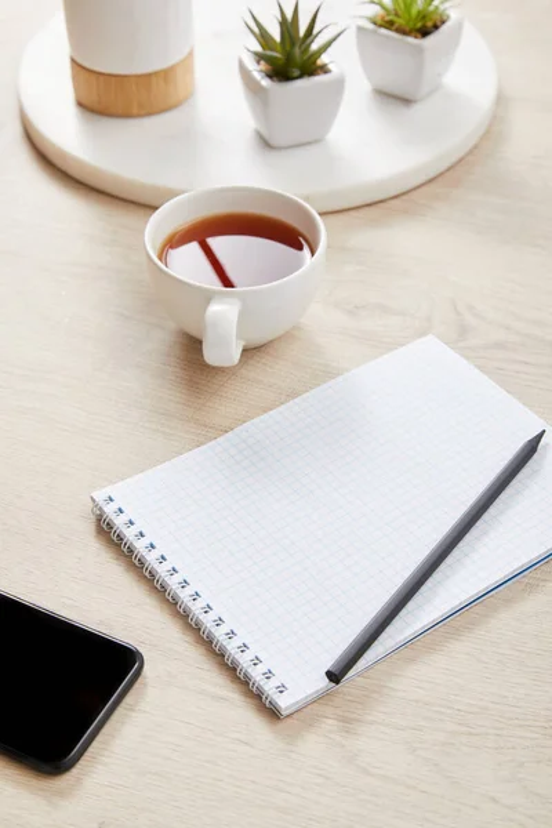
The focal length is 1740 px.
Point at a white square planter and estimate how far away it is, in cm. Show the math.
Location: (407, 58)
Edge pixels: (362, 64), (456, 50)
Size in pixels = √((456 − 362)² + (64 − 50)²) = 95 px
Actual size ≈ 6.0 cm
Depth = focal length × actual size / size in pixels = 1740 × 6.0 / 95 = 109.9 cm
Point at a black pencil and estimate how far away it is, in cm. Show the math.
Location: (431, 563)
Edge pixels: (329, 679), (541, 431)
Size in pixels = √((541 − 329)² + (679 − 431)²) = 326 px
Actual size ≈ 15.4 cm
Depth = focal length × actual size / size in pixels = 1740 × 15.4 / 326 = 82.2 cm
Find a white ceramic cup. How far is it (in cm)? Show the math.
Location: (236, 304)
Edge pixels: (215, 365), (253, 186)
Size in pixels = √((253 − 215)² + (365 − 186)²) = 183 px
Actual size ≈ 9.5 cm
Depth = focal length × actual size / size in pixels = 1740 × 9.5 / 183 = 90.3 cm
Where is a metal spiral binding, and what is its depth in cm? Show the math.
Location: (186, 599)
Edge pixels: (95, 500), (275, 693)
Size in pixels = √((275 − 95)² + (693 − 500)²) = 264 px
Actual size ≈ 12.3 cm
Depth = focal length × actual size / size in pixels = 1740 × 12.3 / 264 = 81.1 cm
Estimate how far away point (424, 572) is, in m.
0.820
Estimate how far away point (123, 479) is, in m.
0.873
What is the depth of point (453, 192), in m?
1.077
